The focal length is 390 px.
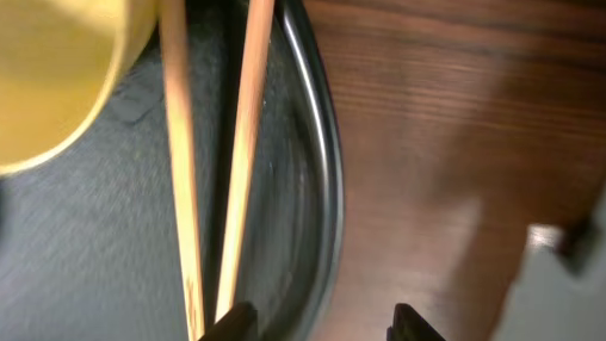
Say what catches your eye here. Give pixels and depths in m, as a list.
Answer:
- yellow bowl (25,63): 0.131 m

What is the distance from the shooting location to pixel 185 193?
152 mm

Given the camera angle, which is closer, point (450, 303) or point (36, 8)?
point (36, 8)

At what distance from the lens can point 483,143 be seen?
14.2 centimetres

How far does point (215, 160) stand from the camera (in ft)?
0.51

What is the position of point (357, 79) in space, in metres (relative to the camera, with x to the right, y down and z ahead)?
(0.019, -0.032, 0.137)

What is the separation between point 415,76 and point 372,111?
0.063 ft

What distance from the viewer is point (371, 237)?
0.17 meters

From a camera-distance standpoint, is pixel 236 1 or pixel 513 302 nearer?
pixel 236 1

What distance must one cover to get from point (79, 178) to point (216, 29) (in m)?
0.09

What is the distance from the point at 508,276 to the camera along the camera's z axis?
16.8 centimetres

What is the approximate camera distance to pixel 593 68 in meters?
0.12

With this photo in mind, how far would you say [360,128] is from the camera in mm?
145

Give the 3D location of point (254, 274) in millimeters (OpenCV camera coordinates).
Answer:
(-22, 49, 181)

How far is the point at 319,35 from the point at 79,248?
149 mm

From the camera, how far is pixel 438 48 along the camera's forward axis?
0.422ft

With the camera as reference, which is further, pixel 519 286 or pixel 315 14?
pixel 519 286

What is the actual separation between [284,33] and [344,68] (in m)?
0.03
